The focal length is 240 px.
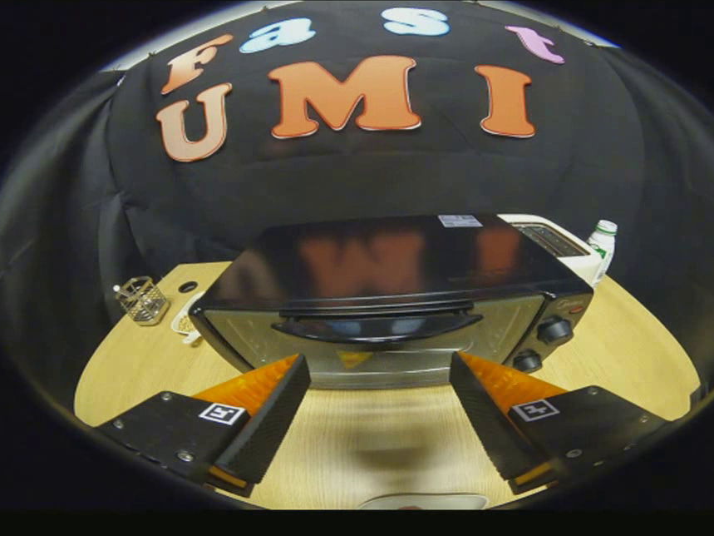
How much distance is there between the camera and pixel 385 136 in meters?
0.554

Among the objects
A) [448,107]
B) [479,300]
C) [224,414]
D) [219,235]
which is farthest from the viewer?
[219,235]

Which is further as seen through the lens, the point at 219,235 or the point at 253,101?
the point at 219,235

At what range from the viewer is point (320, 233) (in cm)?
30.1

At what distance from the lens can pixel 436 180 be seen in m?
0.589

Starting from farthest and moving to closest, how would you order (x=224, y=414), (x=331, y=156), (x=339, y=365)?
(x=331, y=156) → (x=339, y=365) → (x=224, y=414)

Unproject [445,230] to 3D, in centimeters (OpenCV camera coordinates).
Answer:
(10.9, -4.6, 27.1)

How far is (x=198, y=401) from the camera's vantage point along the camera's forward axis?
66 millimetres

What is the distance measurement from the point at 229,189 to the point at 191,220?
263 mm

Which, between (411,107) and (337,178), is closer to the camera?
(411,107)

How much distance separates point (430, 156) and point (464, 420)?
61.3 cm

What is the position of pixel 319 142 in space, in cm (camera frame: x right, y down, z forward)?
(-10.6, -36.7, 59.3)

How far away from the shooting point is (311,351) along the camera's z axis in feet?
0.661

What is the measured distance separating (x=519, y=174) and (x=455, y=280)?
1.995ft

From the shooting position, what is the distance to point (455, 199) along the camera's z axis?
0.600 meters

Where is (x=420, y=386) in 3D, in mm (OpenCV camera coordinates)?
(82, 151, 259)

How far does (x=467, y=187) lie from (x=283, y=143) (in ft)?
1.844

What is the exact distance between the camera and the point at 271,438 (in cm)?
7.4

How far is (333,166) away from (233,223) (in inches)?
16.77

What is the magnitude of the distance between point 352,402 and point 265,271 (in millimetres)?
187

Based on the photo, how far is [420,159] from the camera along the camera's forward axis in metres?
0.570

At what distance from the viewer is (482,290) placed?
158 mm

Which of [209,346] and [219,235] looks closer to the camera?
[209,346]
